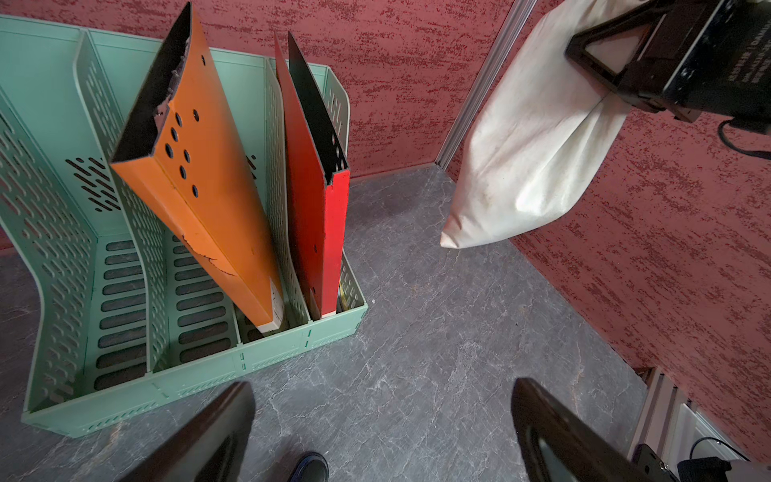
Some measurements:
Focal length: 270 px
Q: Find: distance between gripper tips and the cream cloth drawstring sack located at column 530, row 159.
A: Roughly 9.3 in.
